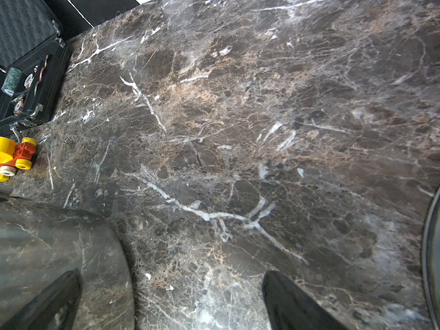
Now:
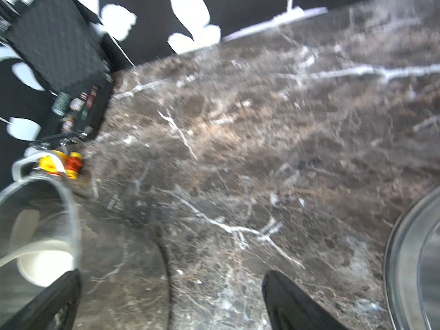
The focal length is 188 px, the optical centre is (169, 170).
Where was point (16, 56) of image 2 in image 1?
out of view
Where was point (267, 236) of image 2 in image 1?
[256, 222]
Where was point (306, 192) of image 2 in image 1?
[307, 159]
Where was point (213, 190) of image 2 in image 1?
[186, 168]
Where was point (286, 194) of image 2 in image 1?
[279, 163]
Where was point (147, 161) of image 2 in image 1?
[108, 139]
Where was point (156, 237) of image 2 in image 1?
[120, 233]
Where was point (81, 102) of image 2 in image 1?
[34, 78]
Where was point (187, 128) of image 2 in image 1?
[154, 92]
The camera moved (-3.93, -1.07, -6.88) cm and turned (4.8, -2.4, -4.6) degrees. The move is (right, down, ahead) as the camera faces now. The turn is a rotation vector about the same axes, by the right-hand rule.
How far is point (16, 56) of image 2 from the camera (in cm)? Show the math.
In image 1: out of view, so can't triangulate
Depth by eye ≈ 61.1 cm
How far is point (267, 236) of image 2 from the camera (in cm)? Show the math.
In image 1: (256, 222)
Lens distortion: small, but non-square pixels can throw off triangulation
Depth by eye ≈ 23.5 cm
